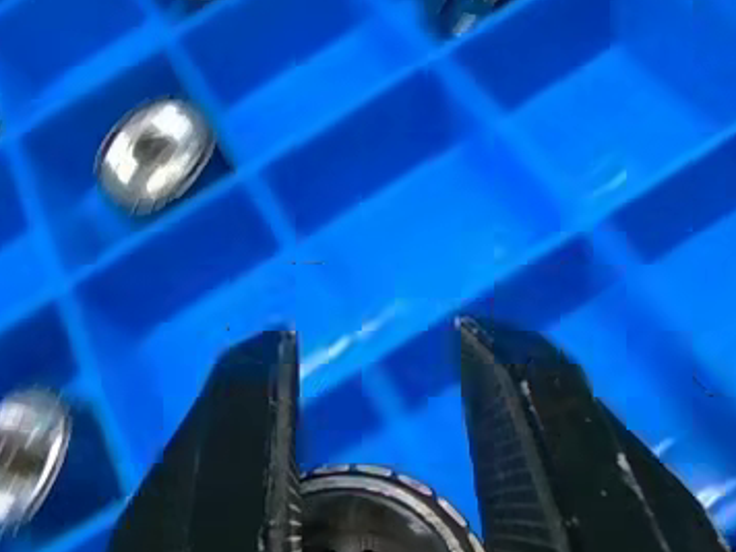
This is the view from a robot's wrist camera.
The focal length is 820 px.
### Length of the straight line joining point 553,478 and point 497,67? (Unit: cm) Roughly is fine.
Somewhere around 15 cm.

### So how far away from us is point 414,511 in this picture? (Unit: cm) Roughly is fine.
I'd estimate 14 cm.

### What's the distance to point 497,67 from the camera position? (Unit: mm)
The depth is 203 mm.

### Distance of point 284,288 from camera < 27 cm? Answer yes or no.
Yes.

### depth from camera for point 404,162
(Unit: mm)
Maybe 212 mm.

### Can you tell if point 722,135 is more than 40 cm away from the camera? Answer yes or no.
No.

